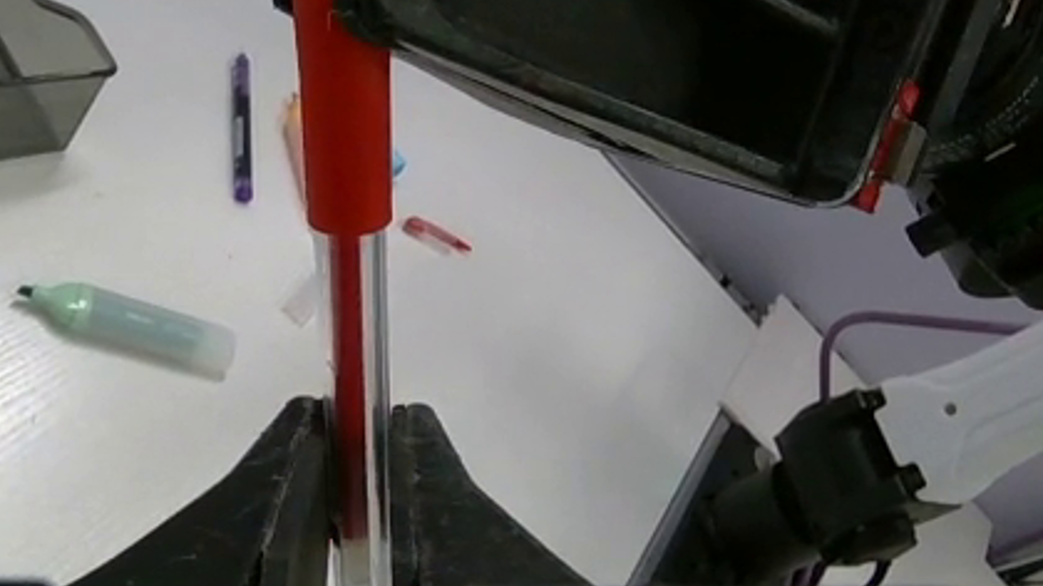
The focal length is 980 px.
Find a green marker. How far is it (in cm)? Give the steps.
Position in the image: (108, 319)
Edges: (17, 291), (231, 356)
Apparent span = √((231 - 17)² + (356 - 291)²) = 224 px
Real span ≈ 10.3 cm
Depth = focal length × real span / apparent span = 980 × 10.3 / 224 = 45.1 cm
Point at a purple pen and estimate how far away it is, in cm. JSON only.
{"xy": [239, 63], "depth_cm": 59.9}
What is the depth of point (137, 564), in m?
0.09
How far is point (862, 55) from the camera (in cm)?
14.0
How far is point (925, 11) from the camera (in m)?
0.14
